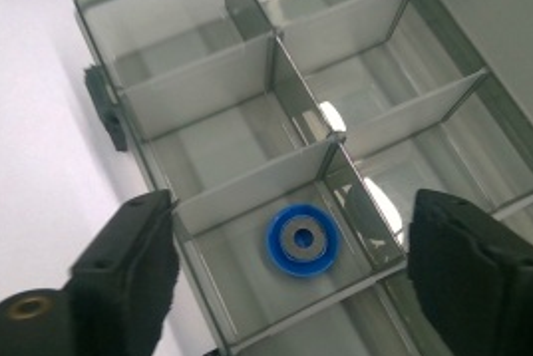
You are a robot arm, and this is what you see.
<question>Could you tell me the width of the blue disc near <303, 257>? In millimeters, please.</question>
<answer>The width across the blue disc near <303, 257> works out to 28 millimetres.</answer>
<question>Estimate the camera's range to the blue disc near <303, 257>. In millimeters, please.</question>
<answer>The range from the camera to the blue disc near <303, 257> is 173 millimetres.</answer>
